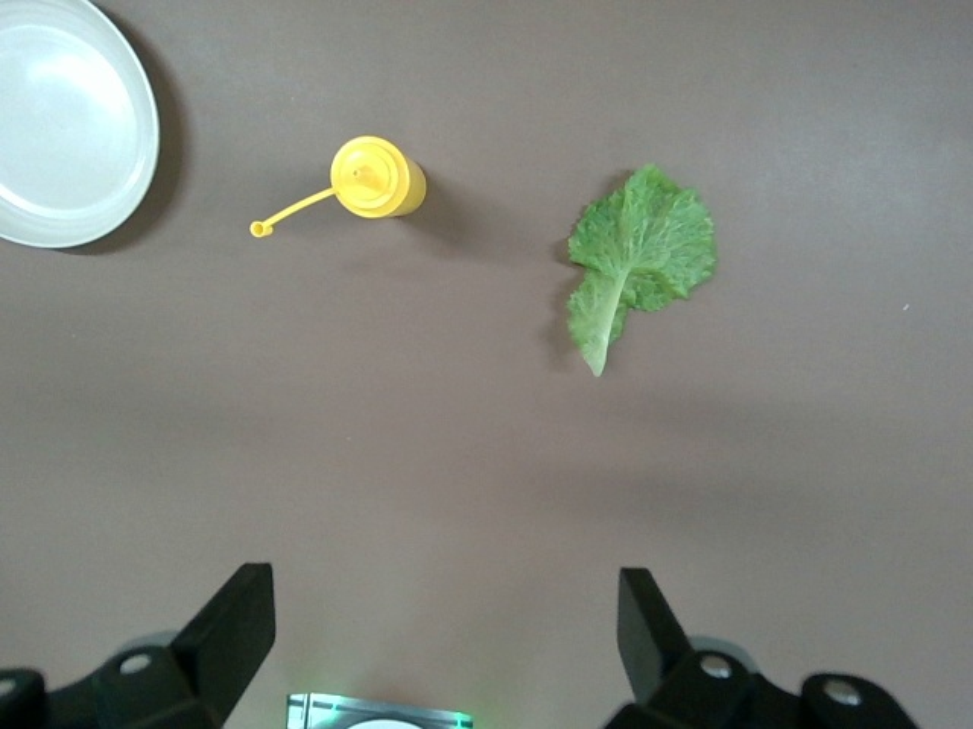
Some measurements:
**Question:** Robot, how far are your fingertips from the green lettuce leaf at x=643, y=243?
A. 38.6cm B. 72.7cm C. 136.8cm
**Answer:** A. 38.6cm

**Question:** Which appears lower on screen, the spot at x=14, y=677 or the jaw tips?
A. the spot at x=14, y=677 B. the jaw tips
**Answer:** A. the spot at x=14, y=677

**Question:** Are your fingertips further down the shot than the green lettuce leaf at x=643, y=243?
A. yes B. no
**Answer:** A. yes

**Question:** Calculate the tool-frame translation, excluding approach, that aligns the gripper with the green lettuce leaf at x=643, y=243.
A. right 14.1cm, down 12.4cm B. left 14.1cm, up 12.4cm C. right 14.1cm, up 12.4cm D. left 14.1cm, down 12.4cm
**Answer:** C. right 14.1cm, up 12.4cm

